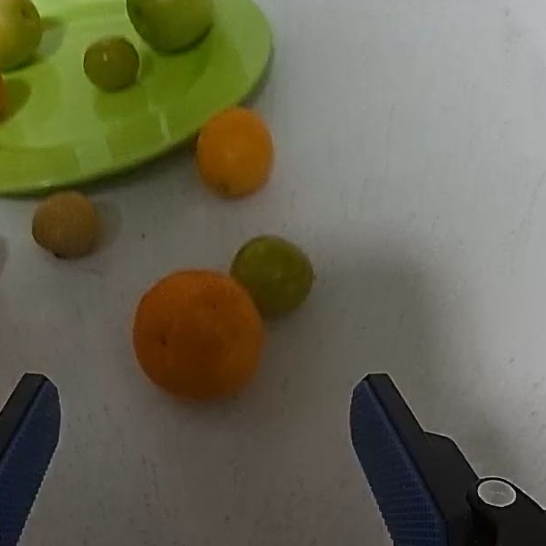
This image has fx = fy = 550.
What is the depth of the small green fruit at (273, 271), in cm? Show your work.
Actual size ≈ 2.8 cm
Edges: (249, 240), (300, 305)
Size in pixels = √((300 - 249)² + (305 - 240)²) = 83 px
Distance from the camera = focal length × actual size / size in pixels = 550 × 2.8 / 83 = 18.6 cm
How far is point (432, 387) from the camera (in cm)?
16.9
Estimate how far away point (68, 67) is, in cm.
31.5
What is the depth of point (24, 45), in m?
0.303
